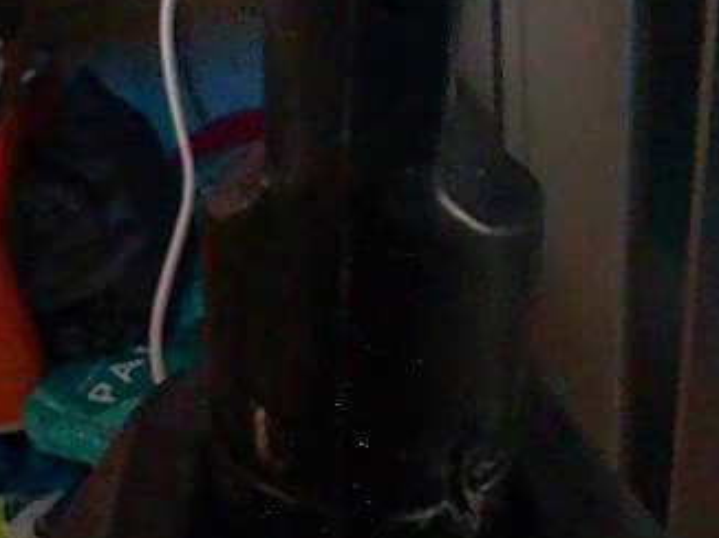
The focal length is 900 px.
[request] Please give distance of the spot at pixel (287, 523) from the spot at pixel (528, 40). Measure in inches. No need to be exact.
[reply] about 19 inches
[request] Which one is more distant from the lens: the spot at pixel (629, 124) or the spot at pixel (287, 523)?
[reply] the spot at pixel (629, 124)
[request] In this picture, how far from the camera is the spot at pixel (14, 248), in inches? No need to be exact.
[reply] about 23 inches
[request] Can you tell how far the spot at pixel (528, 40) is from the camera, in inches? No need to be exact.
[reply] about 20 inches
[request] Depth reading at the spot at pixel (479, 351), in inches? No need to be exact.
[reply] about 2 inches
